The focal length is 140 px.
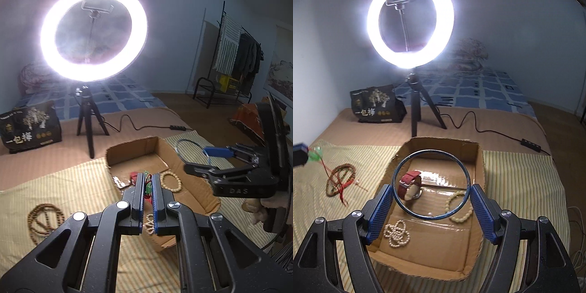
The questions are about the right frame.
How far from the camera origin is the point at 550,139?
0.848 m

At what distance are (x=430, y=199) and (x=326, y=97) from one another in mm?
731

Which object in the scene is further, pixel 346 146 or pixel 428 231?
pixel 346 146

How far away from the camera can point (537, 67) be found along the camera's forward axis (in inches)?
41.98

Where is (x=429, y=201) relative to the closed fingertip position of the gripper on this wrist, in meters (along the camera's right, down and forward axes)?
(-0.013, 0.068, 0.130)

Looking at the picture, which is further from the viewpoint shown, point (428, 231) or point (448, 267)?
point (428, 231)

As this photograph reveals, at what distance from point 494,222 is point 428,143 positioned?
0.866 feet

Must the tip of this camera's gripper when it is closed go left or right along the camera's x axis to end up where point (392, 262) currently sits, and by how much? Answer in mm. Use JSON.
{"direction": "left", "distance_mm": 61}

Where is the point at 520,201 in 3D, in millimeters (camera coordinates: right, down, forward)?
(167, 111, 234)

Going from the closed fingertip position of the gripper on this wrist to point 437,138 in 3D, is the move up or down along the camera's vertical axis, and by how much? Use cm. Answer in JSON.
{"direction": "up", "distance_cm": 5.7}

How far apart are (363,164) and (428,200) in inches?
8.62

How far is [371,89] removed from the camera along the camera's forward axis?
43.6 centimetres

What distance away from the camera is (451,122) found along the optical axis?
47.5 centimetres

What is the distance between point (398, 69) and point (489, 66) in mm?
941

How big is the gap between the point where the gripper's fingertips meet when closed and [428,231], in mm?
136

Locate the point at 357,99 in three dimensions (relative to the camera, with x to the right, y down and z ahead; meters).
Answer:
(-0.335, -0.197, 0.476)

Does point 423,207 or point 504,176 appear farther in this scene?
point 504,176

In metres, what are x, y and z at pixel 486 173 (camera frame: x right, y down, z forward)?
(0.107, 0.061, 0.299)

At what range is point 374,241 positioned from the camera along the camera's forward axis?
0.179m

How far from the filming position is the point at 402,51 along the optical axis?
0.919ft

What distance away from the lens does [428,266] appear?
0.162m

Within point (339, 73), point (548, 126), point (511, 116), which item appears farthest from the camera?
point (548, 126)

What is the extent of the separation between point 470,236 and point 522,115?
1.629 feet

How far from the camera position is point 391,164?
26.5 cm

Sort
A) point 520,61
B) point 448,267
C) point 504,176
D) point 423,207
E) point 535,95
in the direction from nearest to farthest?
point 448,267 < point 423,207 < point 504,176 < point 520,61 < point 535,95

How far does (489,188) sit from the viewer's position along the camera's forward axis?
0.880 ft

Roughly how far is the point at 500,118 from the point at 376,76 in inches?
35.22
